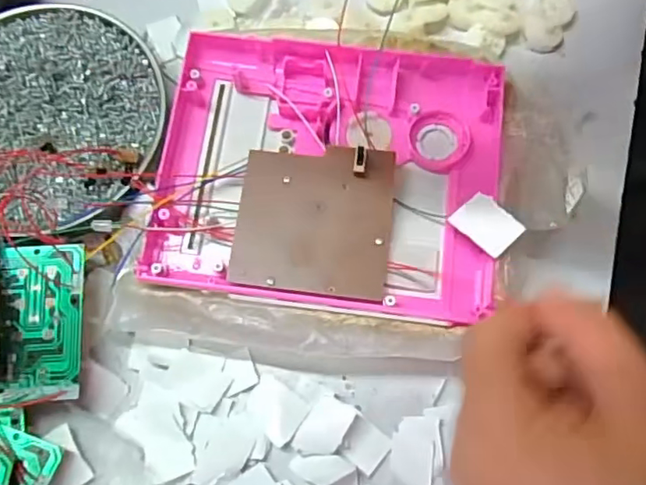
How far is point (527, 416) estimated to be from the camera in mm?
182

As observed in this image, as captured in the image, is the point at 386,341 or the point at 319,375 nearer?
the point at 386,341

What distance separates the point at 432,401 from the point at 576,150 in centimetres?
16.3

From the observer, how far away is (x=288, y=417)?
0.28 meters

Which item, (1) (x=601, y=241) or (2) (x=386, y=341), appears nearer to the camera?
(2) (x=386, y=341)

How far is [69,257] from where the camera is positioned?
279mm

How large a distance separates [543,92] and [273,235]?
0.598 ft

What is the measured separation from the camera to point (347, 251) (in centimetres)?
26.9

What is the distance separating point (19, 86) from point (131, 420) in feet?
0.64

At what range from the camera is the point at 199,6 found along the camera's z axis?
350 millimetres

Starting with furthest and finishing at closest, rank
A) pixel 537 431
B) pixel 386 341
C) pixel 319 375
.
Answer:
pixel 319 375 → pixel 386 341 → pixel 537 431

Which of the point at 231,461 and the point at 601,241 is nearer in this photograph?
the point at 231,461

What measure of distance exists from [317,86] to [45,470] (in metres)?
0.23

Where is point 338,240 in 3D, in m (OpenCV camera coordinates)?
(0.007, -0.001, 0.271)

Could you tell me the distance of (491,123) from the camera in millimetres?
290

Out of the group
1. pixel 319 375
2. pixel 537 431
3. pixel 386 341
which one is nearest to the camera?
pixel 537 431

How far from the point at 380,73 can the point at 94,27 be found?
0.539 ft

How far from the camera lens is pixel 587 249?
0.30m

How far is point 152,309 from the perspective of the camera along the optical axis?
270 mm

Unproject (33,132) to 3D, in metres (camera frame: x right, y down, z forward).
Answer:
(-0.162, -0.062, 0.317)

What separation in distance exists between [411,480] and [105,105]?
0.847 feet

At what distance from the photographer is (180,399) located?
11.10 inches

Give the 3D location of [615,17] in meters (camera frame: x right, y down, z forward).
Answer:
(0.174, -0.134, 0.338)
